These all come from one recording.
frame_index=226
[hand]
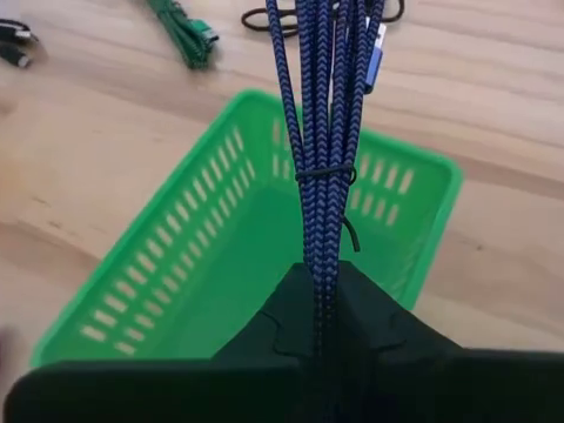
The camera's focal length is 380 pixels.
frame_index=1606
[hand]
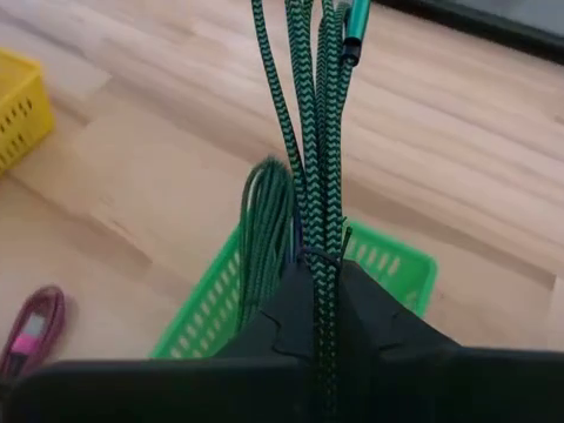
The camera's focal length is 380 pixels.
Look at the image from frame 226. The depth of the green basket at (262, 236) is 0.213 meters.
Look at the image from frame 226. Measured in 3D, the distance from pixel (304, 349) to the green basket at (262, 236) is 0.152 meters.
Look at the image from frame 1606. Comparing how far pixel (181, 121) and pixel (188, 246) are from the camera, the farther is pixel (181, 121).
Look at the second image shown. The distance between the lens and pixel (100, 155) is 0.324 meters.
